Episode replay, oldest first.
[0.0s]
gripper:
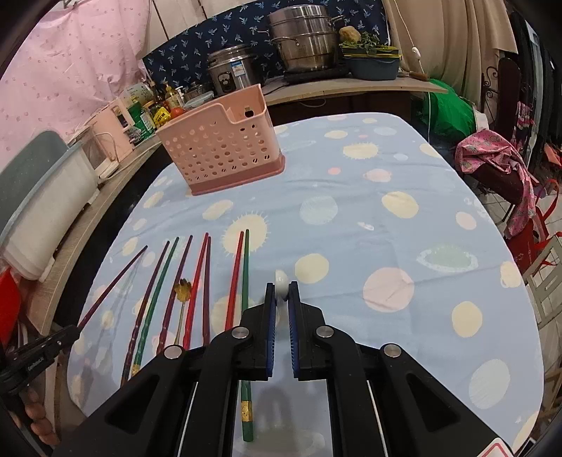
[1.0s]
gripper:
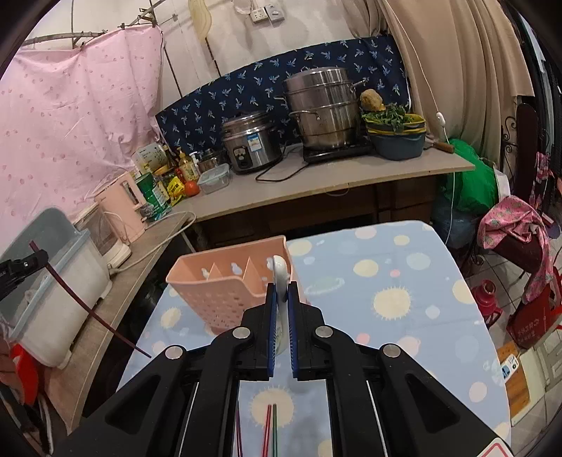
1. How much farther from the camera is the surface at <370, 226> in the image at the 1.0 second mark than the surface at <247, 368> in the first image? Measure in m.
0.415 metres
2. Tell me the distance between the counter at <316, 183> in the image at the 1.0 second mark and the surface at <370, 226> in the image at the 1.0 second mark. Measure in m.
0.267 metres
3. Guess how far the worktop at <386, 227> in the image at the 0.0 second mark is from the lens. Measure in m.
0.221 metres
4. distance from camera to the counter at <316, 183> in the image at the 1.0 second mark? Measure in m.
0.676 metres
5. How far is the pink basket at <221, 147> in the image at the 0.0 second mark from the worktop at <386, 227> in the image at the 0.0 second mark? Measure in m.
0.264 metres
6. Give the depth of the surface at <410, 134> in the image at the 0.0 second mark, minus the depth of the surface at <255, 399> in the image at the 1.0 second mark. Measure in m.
0.105 metres
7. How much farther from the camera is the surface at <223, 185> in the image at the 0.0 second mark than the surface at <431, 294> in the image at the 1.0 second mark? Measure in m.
0.084 metres
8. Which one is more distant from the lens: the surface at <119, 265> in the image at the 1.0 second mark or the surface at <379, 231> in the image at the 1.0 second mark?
the surface at <119, 265> in the image at the 1.0 second mark
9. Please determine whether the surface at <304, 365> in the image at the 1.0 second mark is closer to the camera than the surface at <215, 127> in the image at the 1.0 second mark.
yes
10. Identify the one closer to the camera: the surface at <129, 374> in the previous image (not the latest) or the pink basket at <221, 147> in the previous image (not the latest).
the surface at <129, 374> in the previous image (not the latest)
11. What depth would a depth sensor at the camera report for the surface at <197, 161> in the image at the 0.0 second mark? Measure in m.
0.336 metres
